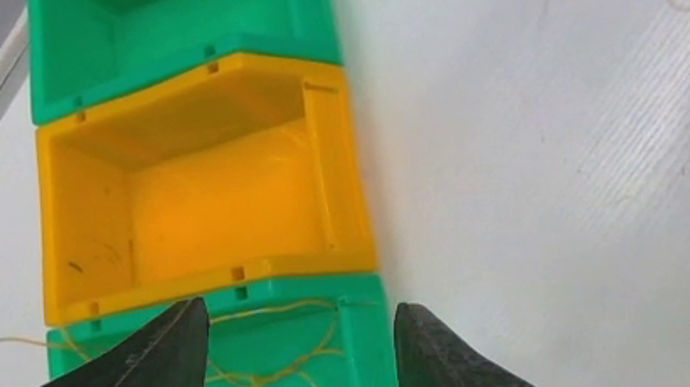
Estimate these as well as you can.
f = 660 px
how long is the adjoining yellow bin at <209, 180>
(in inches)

7.1

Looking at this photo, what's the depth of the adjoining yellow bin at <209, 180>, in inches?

16.7

